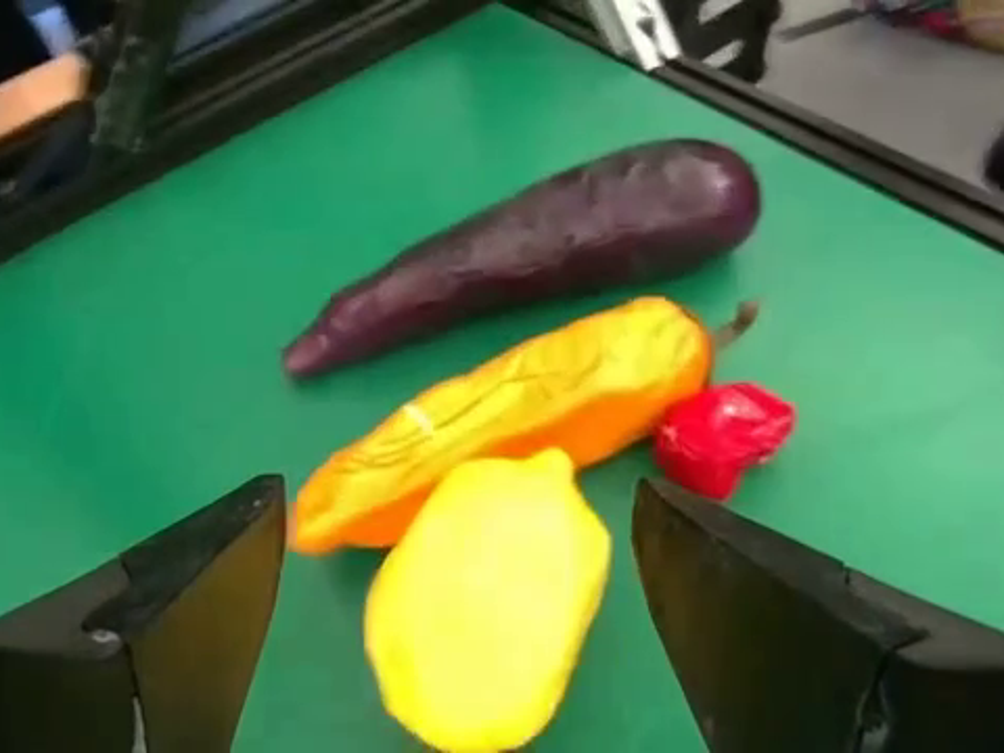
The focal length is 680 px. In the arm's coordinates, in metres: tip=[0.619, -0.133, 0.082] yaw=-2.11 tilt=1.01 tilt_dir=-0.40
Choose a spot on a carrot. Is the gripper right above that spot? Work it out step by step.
Carrot: pixel (513, 408)
Spot straight below the gripper: (491, 582)
Error right in the image ~ 0.009 m
Error up in the image ~ 0.052 m
Image right, in the arm's axes = (cos(yaw), sin(yaw)) = (cos(-2.11), sin(-2.11)) = (-0.513, -0.858)
Image up, in the arm's axes = (-sin(yaw), cos(yaw)) = (0.858, -0.513)
Move = error right * image right + error up * image up = 0.009 * (-0.513, -0.858) + 0.052 * (0.858, -0.513) = (0.040, -0.034) m
New position = tip + move = (0.619, -0.133) + (0.040, -0.034) = (0.659, -0.167) m
Distance to move = sqrt(0.040**2 + (-0.034)**2) = 0.052 m
Lined up (within 0.02 m)? 0.052 >= 0.02, so no
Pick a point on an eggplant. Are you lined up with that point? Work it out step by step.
Eggplant: pixel (534, 247)
Spot straight below the gripper: (491, 582)
Error right in the image ~ 0.021 m
Error up in the image ~ 0.109 m
Image right, in the arm's axes = (cos(yaw), sin(yaw)) = (cos(-2.11), sin(-2.11)) = (-0.513, -0.858)
Image up, in the arm's axes = (-sin(yaw), cos(yaw)) = (0.858, -0.513)
Move = error right * image right + error up * image up = 0.021 * (-0.513, -0.858) + 0.109 * (0.858, -0.513) = (0.083, -0.074) m
New position = tip + move = (0.619, -0.133) + (0.083, -0.074) = (0.702, -0.207) m
Distance to move = sqrt(0.083**2 + (-0.074)**2) = 0.111 m
Lined up (within 0.02 m)? 0.111 >= 0.02, so no
